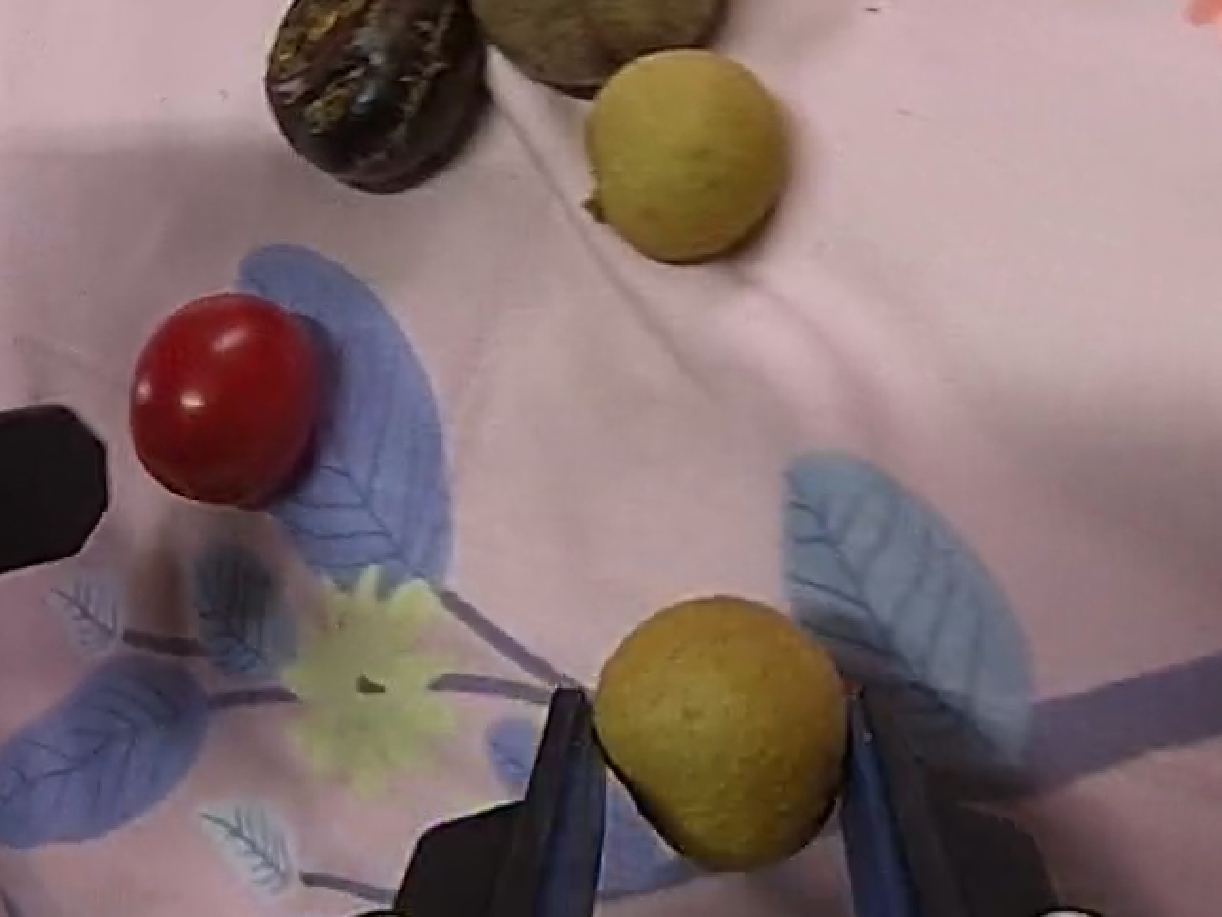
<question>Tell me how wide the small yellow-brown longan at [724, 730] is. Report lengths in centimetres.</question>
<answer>2.5</answer>
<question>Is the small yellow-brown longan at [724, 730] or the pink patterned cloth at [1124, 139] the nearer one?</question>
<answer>small yellow-brown longan</answer>
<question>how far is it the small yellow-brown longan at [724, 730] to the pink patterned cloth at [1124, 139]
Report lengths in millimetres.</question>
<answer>97</answer>
